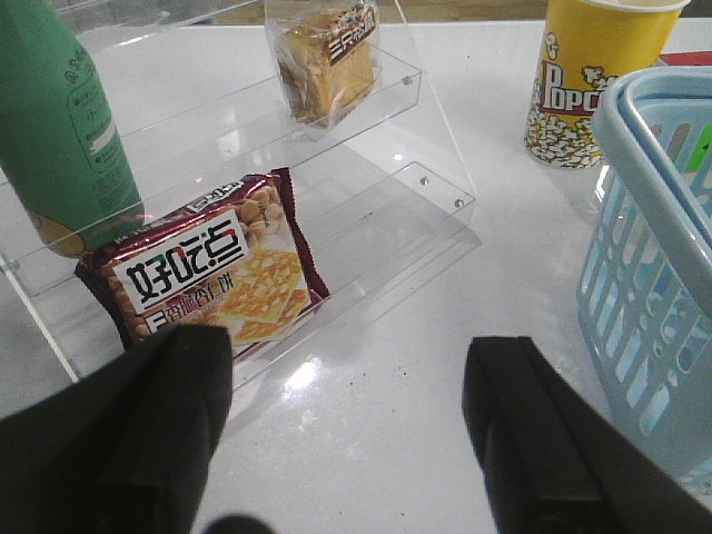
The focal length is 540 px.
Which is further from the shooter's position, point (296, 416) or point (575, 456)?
point (296, 416)

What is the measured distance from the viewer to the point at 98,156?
1.021ft

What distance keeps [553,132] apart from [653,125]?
0.637ft

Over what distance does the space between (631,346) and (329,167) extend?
1.114ft

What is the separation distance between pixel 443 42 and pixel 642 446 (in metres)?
0.603

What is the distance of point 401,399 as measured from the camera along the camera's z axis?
1.284ft

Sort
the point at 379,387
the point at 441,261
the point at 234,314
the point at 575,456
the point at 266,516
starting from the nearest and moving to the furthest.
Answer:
the point at 575,456 → the point at 266,516 → the point at 234,314 → the point at 379,387 → the point at 441,261

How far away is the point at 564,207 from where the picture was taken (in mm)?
537

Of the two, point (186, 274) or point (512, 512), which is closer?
point (512, 512)

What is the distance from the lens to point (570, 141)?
0.553 meters

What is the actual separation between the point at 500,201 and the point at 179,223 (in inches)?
12.83

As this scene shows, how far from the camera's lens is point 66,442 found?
7.2cm

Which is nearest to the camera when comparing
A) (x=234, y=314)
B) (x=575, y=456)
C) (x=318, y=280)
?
(x=575, y=456)

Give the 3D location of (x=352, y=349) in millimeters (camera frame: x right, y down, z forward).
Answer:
(-4, 83, 420)

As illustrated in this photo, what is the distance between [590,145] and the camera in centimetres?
55.4

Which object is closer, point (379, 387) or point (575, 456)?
point (575, 456)

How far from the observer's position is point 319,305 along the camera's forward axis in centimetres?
43.4

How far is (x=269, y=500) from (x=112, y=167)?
0.739ft

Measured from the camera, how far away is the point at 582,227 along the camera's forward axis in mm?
517

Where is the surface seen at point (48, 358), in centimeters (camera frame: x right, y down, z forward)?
(-23.2, 8.8, 41.4)

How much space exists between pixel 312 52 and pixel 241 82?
33.1 cm

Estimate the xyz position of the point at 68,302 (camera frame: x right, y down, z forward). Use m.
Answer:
(-0.236, 0.049, 0.451)

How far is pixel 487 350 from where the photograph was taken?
0.104 meters
